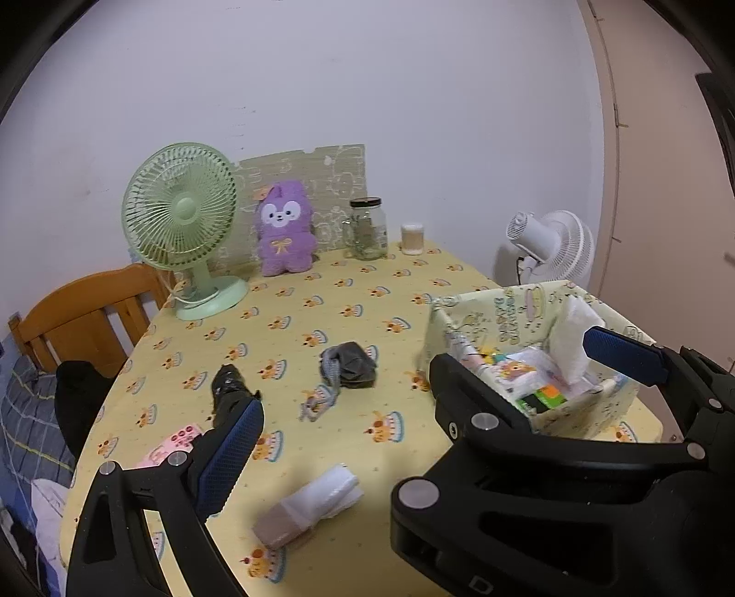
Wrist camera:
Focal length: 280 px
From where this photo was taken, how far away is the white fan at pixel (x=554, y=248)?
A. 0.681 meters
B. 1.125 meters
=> A
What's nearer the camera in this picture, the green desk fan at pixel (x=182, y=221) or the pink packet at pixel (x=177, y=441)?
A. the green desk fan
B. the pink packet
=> B
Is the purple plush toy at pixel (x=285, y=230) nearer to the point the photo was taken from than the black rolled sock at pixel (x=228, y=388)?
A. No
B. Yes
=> A
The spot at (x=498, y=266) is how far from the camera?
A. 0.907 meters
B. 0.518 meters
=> A
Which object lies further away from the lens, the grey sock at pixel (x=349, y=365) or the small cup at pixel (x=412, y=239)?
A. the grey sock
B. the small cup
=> B
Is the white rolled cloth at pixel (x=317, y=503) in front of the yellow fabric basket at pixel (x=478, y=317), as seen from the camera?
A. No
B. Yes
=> B
